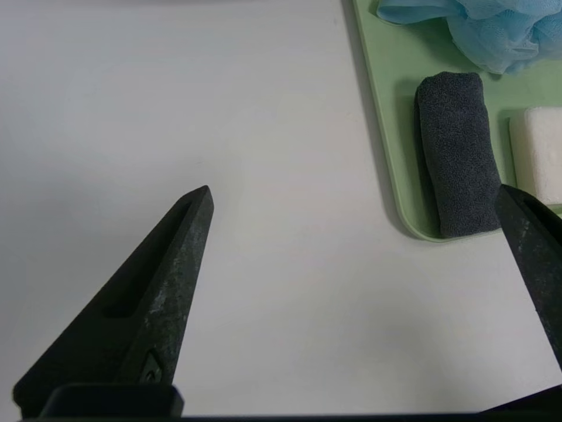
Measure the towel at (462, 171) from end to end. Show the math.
True size ≈ 12.6 cm
Edges: (444, 72), (474, 233)
Apparent size = √((474 - 444)² + (233 - 72)²) = 164 px
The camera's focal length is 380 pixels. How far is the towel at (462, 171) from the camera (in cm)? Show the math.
Depth = focal length · true size / apparent size = 380 · 12.6 / 164 = 29.2 cm
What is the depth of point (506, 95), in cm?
34.7
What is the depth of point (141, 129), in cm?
27.7
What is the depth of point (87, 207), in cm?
26.4
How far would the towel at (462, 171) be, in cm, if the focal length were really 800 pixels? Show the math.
Depth = focal length · true size / apparent size = 800 · 12.6 / 164 = 61.5 cm
